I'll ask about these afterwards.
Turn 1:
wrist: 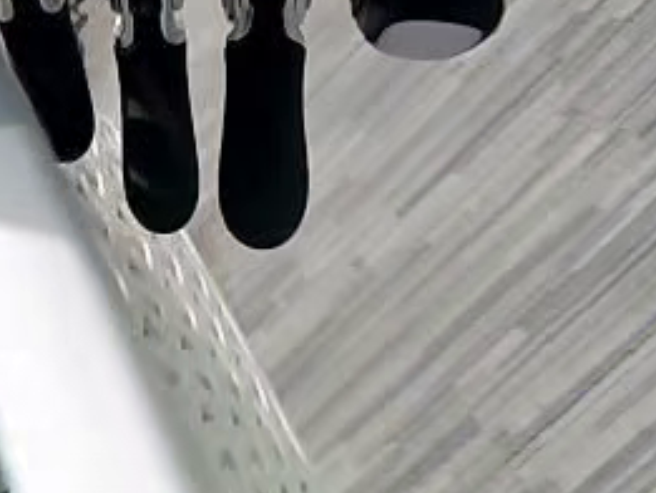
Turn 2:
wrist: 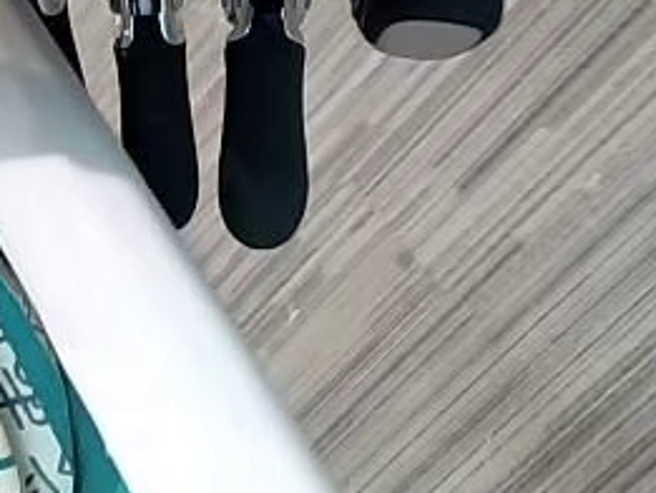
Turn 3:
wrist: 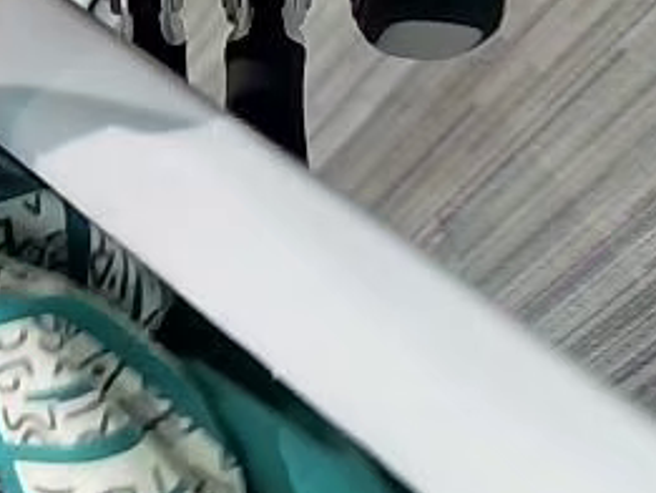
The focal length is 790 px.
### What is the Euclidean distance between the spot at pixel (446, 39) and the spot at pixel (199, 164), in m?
around 0.05 metres

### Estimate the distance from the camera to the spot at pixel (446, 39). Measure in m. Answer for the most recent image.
around 0.12 metres

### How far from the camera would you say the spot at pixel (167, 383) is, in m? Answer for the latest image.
around 0.12 metres

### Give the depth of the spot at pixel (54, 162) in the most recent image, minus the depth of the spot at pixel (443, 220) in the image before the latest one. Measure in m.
-1.00 metres

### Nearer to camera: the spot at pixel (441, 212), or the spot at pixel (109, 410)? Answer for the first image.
the spot at pixel (109, 410)

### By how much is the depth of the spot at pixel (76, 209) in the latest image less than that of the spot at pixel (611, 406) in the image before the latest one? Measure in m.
0.76 metres

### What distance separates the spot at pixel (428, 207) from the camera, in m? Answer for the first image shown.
around 1.61 metres

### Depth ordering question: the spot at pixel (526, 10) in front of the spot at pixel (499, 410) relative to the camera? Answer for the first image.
nope

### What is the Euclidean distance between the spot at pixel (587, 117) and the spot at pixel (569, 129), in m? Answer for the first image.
around 0.03 metres

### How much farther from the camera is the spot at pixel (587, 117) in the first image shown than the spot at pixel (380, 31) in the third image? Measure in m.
1.35 metres

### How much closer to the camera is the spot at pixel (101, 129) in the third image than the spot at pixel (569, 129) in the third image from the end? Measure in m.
1.38 metres

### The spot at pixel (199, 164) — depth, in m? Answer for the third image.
around 0.10 metres

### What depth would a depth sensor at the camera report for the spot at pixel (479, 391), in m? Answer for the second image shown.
around 0.95 metres

